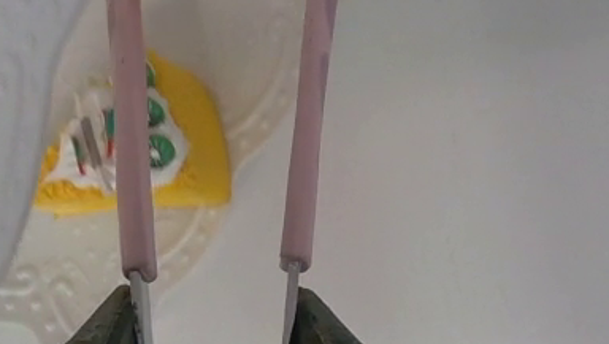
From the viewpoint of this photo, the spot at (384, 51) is 23.3 centimeters away.
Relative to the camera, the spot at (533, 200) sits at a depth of 23.5 centimeters.
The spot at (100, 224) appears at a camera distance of 24.5 centimeters.
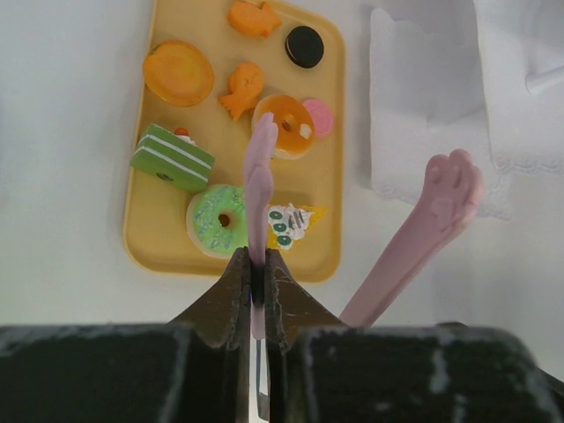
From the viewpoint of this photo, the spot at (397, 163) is 47.6 centimeters away.
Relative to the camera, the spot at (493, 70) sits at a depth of 36.3 centimeters.
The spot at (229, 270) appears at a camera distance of 11.8 centimeters.
